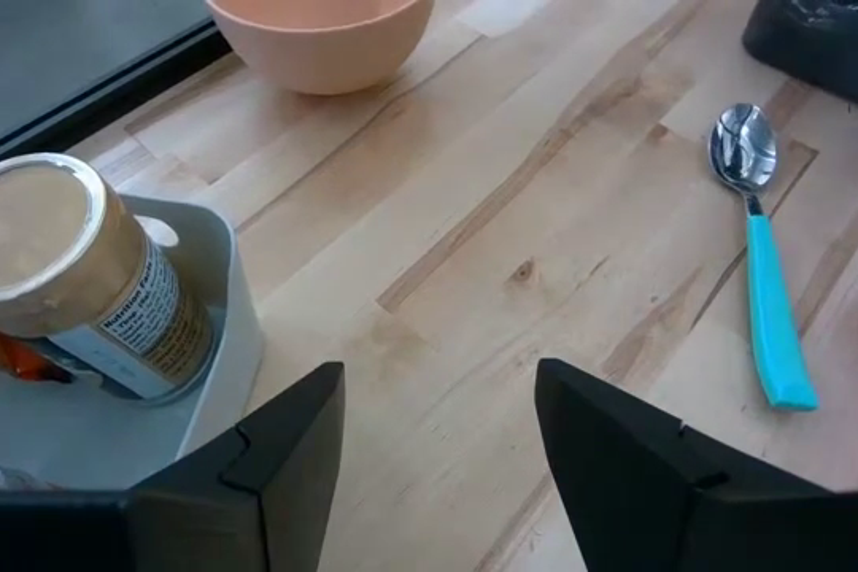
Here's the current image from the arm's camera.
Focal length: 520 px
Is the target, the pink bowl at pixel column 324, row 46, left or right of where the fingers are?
left
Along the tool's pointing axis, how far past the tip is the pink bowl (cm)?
21.3
